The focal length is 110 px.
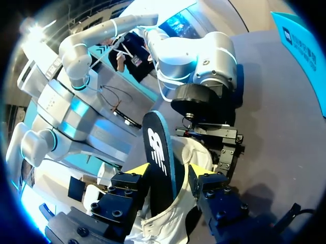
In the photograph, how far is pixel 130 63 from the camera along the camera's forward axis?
100.2 centimetres

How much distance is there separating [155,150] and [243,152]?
0.504ft

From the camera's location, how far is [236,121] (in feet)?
0.64

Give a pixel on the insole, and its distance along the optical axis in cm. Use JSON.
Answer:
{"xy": [159, 158], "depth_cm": 11.9}

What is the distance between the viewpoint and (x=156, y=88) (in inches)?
45.38

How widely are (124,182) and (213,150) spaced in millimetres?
173

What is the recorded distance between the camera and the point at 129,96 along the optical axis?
2169 mm

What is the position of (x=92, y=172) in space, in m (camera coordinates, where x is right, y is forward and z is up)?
(-1.721, 1.739, -1.043)

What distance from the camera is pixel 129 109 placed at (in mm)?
2203

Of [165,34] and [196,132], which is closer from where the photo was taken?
[196,132]

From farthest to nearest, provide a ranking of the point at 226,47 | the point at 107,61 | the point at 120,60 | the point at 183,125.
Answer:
the point at 107,61
the point at 120,60
the point at 183,125
the point at 226,47

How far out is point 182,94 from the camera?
0.13 metres

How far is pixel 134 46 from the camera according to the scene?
2.996 ft

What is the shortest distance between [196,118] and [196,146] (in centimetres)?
4.3

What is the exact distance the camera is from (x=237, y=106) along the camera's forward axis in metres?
0.21

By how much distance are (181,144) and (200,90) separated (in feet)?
0.23

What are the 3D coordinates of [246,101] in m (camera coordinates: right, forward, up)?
(0.175, 0.198, 0.055)

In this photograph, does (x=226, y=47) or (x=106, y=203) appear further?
(x=226, y=47)
